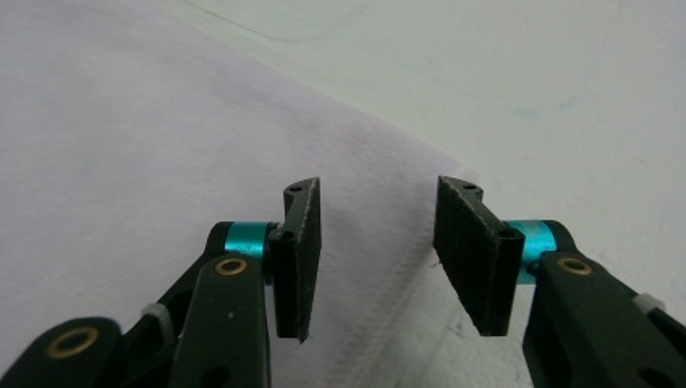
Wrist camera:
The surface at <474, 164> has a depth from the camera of 15.2 centimetres.
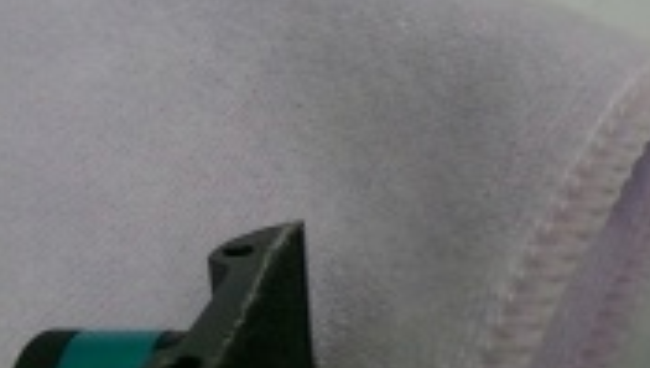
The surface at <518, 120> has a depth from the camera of 8.7 centimetres.
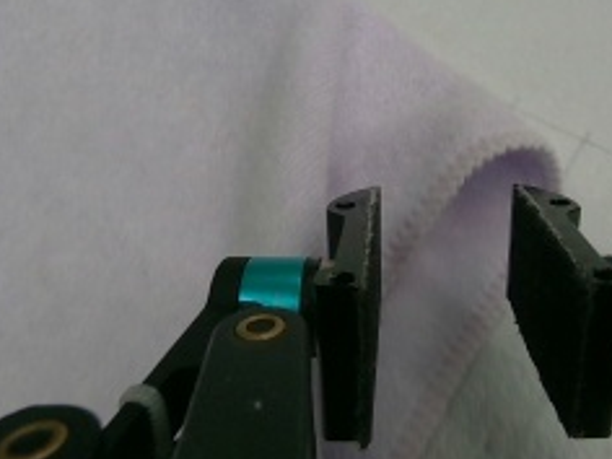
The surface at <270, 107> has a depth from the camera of 13.7 centimetres.
